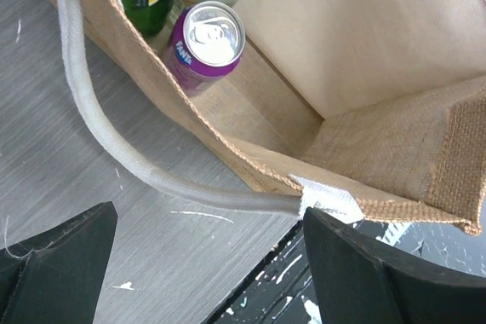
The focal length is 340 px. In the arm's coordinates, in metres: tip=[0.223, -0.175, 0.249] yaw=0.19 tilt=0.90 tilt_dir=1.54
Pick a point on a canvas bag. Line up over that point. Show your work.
Canvas bag: pixel (384, 138)
Where the gripper would land: (170, 194)
Error right in the image ≈ 0.162 m
Error up in the image ≈ 0.045 m
Image right, in the arm's axes = (cos(yaw), sin(yaw)) = (cos(0.19), sin(0.19)) = (0.982, 0.189)
Image up, in the arm's axes = (-sin(yaw), cos(yaw)) = (-0.189, 0.982)
Move = error right · image right + error up · image up = 0.162 · (0.982, 0.189) + 0.045 · (-0.189, 0.982) = (0.151, 0.075) m
Target = tip + move = (0.223, -0.175) + (0.151, 0.075) = (0.374, -0.100) m
Distance to move = √(0.151² + 0.075²) = 0.169 m
Lined up before moving (within 0.02 m)? 0.169 ≥ 0.02, so no
